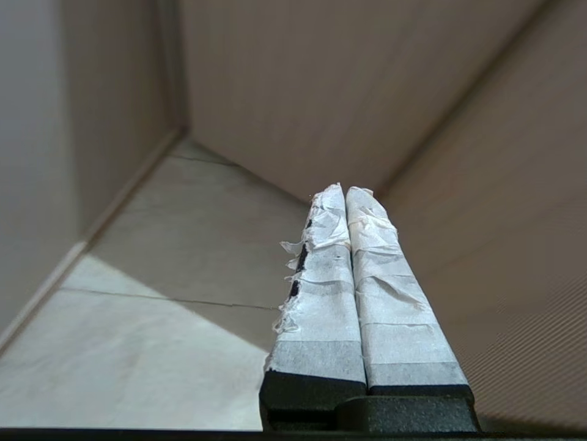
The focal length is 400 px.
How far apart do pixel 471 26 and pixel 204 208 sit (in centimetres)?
63.2

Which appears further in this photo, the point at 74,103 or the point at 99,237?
the point at 99,237

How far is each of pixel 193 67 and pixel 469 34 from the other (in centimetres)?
45.1

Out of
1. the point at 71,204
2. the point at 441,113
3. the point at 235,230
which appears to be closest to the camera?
the point at 441,113

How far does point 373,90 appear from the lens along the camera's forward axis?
54.7 cm

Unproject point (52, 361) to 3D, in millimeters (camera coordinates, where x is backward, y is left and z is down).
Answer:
(-711, 425, 249)

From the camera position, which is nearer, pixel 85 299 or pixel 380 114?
pixel 380 114

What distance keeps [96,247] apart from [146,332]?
20.2cm

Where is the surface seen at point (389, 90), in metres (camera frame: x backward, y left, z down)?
(-0.533, -0.131, -0.176)

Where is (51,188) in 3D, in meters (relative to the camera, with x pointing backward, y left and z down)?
(-0.613, 0.366, -0.049)

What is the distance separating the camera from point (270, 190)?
0.93 meters

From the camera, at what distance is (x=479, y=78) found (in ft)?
1.51

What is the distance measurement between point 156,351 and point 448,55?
68.8 centimetres

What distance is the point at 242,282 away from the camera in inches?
33.30

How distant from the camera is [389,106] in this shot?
0.56 m

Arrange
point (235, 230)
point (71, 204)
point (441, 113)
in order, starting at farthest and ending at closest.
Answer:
point (235, 230)
point (71, 204)
point (441, 113)

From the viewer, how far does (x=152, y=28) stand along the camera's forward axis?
2.076 feet

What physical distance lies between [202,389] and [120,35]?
24.03 inches

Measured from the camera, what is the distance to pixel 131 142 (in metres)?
0.76

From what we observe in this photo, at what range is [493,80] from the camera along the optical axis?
1.512 feet

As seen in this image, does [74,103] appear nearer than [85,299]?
Yes

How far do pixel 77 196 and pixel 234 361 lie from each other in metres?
0.42

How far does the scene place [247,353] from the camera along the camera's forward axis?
79.6 cm
